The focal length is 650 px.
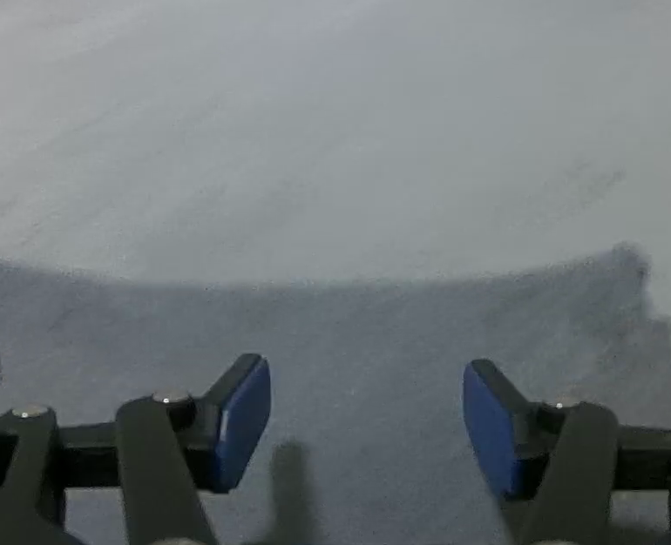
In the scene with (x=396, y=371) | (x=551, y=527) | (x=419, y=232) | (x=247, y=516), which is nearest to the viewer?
(x=551, y=527)

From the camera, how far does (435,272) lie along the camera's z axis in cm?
24.9

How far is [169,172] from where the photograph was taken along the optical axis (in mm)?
374

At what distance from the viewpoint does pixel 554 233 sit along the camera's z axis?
25.7 centimetres

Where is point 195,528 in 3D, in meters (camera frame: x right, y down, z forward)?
(-0.015, 0.028, 0.066)

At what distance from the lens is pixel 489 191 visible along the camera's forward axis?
0.961ft

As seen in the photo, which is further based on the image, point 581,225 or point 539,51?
point 539,51

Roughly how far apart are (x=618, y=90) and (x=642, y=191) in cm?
11.6

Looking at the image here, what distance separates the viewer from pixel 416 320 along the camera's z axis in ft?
0.68

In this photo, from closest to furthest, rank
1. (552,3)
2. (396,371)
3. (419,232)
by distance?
(396,371) → (419,232) → (552,3)

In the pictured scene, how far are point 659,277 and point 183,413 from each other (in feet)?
0.65

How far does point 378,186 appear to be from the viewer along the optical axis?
315mm

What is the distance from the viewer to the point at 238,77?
0.48 meters

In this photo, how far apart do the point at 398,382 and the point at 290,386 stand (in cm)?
3.3

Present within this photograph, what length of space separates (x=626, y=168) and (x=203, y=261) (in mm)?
207

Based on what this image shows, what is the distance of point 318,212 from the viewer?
0.31 metres

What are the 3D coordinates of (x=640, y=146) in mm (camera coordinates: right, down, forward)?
(157, -63, 301)

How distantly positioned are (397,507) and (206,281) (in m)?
0.15

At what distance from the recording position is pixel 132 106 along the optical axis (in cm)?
48.3

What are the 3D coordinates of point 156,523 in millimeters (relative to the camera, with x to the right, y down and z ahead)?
(-20, 28, 66)

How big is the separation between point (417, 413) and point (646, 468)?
0.10 metres

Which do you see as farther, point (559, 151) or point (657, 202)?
point (559, 151)

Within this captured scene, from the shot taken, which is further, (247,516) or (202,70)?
(202,70)
